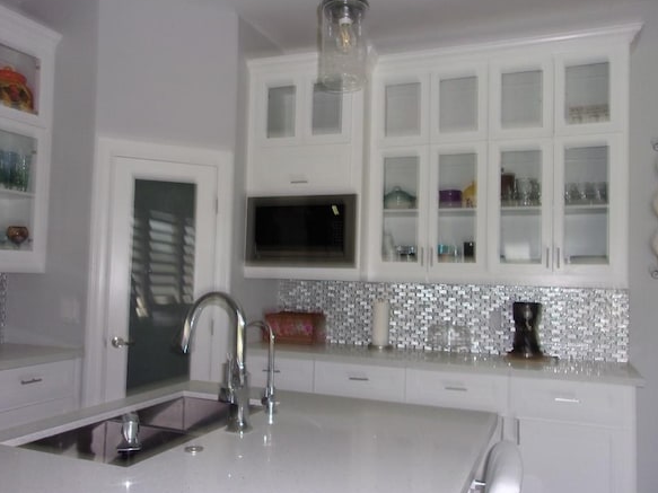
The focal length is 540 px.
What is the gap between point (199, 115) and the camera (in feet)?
9.94

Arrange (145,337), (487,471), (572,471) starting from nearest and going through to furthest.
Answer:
(487,471) → (572,471) → (145,337)

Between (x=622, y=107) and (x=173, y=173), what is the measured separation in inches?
91.3

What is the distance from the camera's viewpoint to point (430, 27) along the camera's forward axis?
3251mm

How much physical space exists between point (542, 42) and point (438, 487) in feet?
8.24

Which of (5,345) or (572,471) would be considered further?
(5,345)

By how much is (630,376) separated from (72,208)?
2.85 m

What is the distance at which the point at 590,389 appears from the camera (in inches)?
93.9

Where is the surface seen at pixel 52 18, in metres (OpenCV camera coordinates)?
(-1.52, -1.25, 3.01)

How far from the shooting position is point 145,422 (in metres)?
1.54

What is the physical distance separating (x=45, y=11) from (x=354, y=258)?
2190 mm

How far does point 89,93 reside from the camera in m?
2.83

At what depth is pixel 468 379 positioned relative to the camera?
2599 mm

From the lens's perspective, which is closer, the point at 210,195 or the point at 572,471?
the point at 572,471

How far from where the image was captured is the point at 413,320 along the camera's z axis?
3.25m

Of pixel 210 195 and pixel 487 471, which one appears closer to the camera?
pixel 487 471

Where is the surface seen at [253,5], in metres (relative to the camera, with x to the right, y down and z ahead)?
(-0.42, -1.33, 3.01)

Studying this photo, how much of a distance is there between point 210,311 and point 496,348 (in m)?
1.62

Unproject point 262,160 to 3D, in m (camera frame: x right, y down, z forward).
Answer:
(-0.39, -0.51, 3.21)

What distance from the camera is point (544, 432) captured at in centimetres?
245

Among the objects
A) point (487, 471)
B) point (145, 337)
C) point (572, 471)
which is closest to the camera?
point (487, 471)

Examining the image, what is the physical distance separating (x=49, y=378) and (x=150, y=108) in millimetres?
1457

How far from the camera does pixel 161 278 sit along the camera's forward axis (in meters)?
2.91
